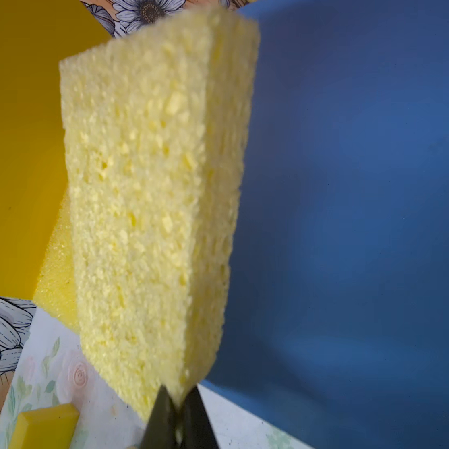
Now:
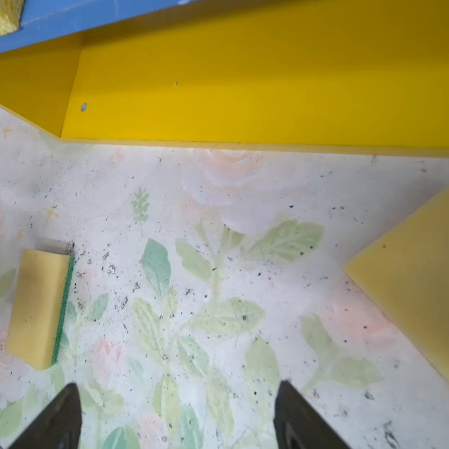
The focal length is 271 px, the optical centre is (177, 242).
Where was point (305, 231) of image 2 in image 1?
out of view
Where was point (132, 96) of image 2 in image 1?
hidden
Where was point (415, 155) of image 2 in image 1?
out of view
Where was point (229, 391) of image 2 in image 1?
out of view
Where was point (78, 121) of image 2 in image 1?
hidden
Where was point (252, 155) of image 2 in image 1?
out of view
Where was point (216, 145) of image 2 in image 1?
hidden
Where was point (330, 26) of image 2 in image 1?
out of view
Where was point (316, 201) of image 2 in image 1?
out of view
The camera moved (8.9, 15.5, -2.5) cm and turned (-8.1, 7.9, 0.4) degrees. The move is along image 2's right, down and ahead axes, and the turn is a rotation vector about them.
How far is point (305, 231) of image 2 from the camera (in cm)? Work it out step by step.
Same point in image 1: out of view, so can't triangulate
Depth by eye ~ 19.6 cm
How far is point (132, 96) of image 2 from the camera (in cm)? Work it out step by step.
Same point in image 1: hidden, so can't triangulate
Depth by eye ~ 28.2 cm
